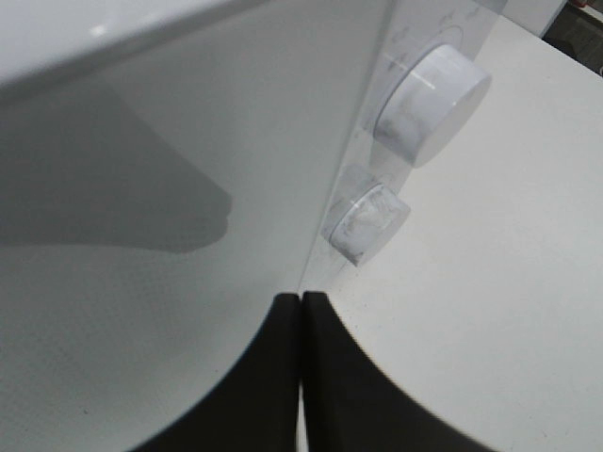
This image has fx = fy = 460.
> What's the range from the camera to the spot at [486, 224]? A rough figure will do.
The range from the camera to the spot at [486, 224] is 37 cm.
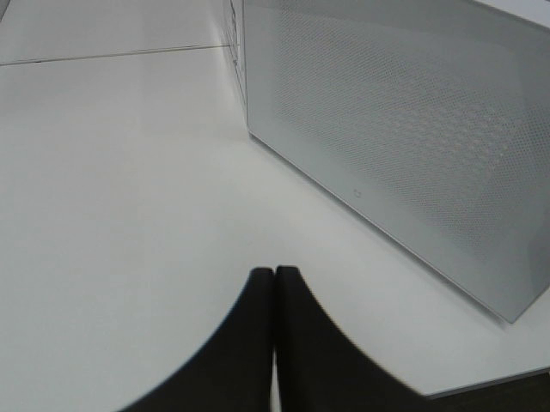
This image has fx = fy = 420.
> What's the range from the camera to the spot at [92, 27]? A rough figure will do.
The range from the camera to the spot at [92, 27] is 71 cm.
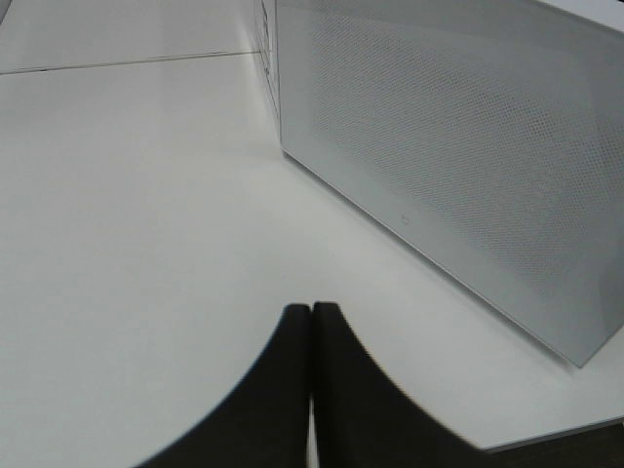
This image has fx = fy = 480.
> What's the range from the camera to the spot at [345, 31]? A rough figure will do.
The range from the camera to the spot at [345, 31] is 37 cm.
